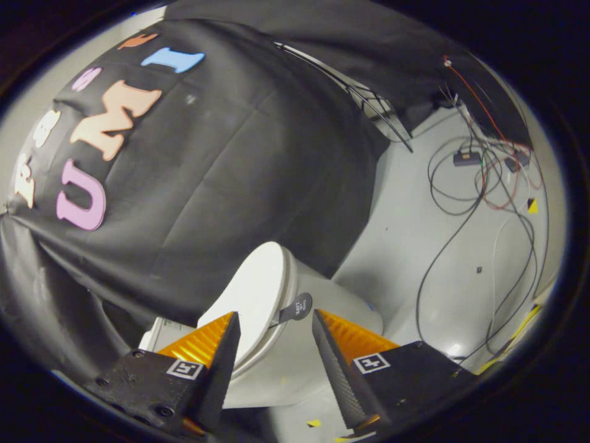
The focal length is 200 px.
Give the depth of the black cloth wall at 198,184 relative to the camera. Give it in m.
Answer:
0.58
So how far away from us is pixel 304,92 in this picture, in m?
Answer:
0.55
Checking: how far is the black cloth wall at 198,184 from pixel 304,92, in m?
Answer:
0.52
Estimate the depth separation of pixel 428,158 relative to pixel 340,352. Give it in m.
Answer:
0.53
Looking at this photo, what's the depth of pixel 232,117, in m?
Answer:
0.54
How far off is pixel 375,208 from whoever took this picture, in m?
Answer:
0.72
